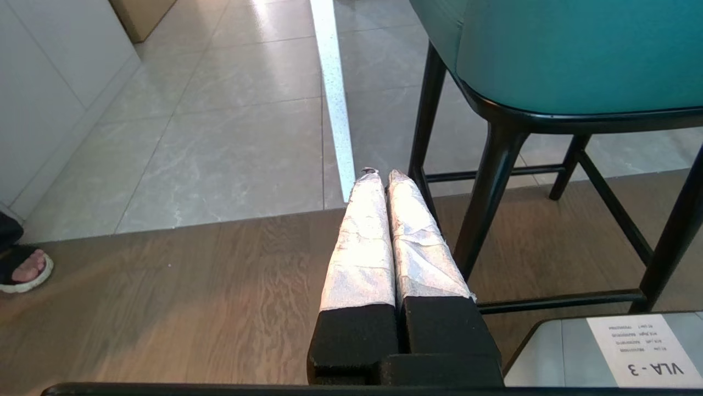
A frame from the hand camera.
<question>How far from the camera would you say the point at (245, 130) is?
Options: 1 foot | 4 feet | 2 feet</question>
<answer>4 feet</answer>
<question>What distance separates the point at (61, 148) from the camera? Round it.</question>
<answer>4 feet</answer>
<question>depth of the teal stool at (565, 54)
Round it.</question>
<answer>1 foot</answer>
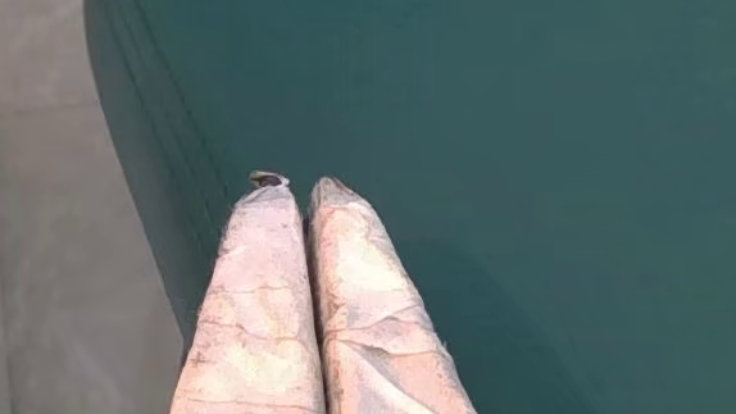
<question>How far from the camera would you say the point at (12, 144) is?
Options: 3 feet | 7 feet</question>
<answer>3 feet</answer>
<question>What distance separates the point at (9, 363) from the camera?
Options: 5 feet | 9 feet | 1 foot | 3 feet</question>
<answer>3 feet</answer>
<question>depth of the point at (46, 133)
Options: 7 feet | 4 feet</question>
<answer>4 feet</answer>
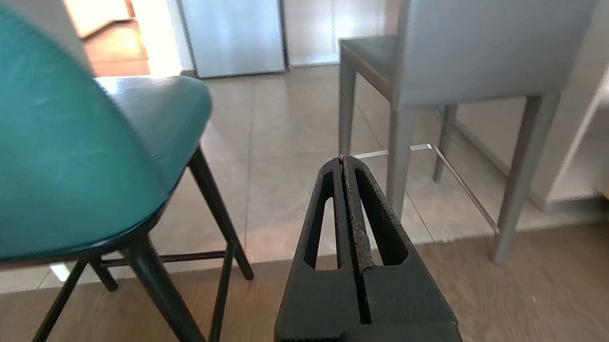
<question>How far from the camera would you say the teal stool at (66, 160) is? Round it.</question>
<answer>1 foot</answer>
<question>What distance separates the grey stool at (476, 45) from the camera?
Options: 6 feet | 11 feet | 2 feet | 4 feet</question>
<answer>2 feet</answer>
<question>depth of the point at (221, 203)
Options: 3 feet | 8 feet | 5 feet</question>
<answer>3 feet</answer>
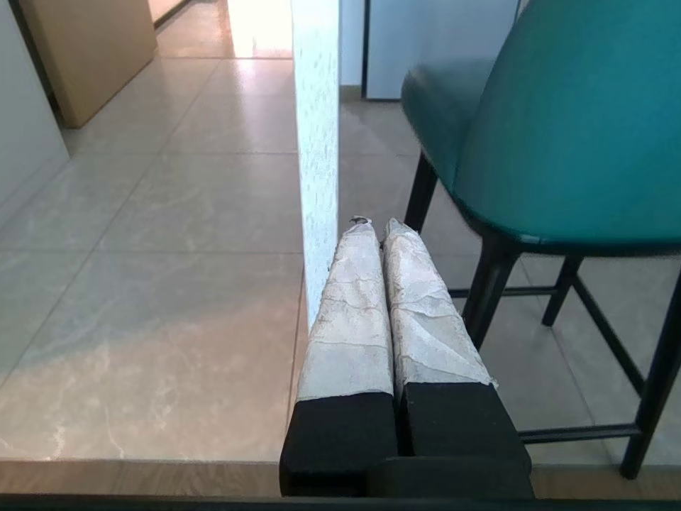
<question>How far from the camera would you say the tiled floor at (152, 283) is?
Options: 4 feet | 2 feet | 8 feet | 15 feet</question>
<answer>4 feet</answer>
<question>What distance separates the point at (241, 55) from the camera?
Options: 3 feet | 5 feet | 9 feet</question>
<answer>9 feet</answer>
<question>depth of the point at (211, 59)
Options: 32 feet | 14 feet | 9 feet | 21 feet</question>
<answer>9 feet</answer>
